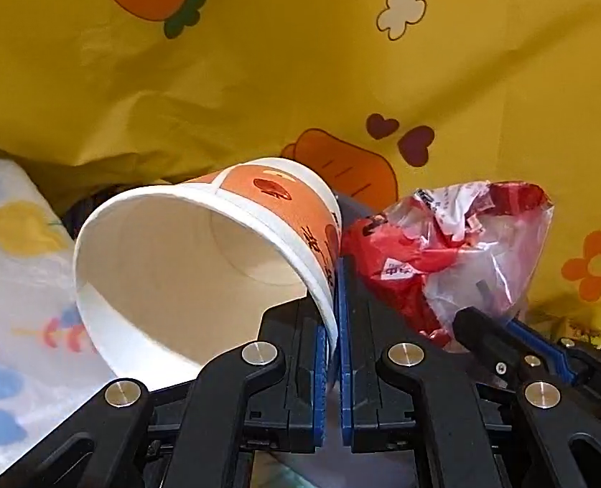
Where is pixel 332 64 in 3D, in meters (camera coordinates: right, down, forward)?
(0.036, -0.206, 0.472)

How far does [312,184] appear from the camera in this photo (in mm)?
146

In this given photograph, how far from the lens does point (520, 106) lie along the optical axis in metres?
0.389

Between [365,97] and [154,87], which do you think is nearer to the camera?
[365,97]

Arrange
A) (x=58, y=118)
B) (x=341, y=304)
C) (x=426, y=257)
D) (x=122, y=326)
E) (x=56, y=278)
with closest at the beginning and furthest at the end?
1. (x=341, y=304)
2. (x=122, y=326)
3. (x=426, y=257)
4. (x=56, y=278)
5. (x=58, y=118)

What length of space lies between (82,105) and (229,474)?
0.495 metres

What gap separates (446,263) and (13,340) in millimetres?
268

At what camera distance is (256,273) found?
0.550 feet

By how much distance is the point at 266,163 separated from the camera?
0.491 feet

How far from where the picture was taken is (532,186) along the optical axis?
0.178 metres

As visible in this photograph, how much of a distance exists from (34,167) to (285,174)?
0.432m

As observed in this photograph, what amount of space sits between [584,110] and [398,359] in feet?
1.320

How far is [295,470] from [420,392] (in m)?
0.199

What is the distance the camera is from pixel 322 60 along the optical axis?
480mm

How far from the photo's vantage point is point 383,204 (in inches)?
20.77

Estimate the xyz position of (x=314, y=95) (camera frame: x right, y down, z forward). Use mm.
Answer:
(15, -176, 497)

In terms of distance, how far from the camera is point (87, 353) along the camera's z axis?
262 mm

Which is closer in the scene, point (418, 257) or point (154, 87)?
point (418, 257)

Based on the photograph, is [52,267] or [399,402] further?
[52,267]

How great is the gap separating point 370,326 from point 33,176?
1.625 feet

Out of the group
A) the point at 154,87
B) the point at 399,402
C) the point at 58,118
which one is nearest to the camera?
the point at 399,402

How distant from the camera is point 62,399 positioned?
22.7 cm

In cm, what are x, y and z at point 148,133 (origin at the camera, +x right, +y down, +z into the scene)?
(-19.7, -13.5, 52.6)
